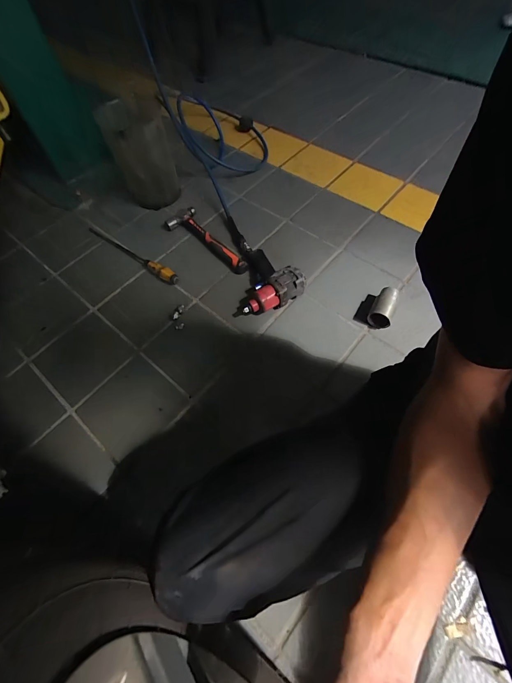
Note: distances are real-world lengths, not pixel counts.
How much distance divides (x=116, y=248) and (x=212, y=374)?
0.56m

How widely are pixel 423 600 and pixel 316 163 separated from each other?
1.25 metres

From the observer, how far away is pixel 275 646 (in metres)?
0.50

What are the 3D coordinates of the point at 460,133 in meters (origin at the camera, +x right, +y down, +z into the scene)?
(0.759, -0.773, 1.113)

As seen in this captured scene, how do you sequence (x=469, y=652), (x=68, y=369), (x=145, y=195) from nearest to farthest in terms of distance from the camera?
(x=469, y=652) < (x=68, y=369) < (x=145, y=195)

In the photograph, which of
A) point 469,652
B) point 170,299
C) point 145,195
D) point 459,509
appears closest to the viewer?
point 459,509

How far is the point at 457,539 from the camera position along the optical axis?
249 millimetres

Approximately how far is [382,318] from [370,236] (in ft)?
1.11

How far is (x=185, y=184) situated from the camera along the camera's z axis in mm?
1060

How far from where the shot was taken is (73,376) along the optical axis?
75.5 cm

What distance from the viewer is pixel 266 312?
0.80m

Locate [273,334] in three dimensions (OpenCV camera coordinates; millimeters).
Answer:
(47, -19, 784)

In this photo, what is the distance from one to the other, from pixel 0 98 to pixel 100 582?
1.23 metres

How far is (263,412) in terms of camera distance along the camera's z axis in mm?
683

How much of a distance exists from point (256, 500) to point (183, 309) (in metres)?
0.61

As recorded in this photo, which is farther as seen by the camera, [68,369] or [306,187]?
[306,187]

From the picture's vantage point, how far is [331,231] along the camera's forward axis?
0.95 m

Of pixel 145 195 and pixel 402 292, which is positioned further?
pixel 145 195

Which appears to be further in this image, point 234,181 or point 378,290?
point 234,181

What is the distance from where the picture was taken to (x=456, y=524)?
0.824 feet

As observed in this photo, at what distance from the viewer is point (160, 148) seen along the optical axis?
0.95 meters

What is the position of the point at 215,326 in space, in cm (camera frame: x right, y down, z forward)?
(-10.9, -4.0, 79.9)

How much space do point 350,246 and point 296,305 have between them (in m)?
0.28
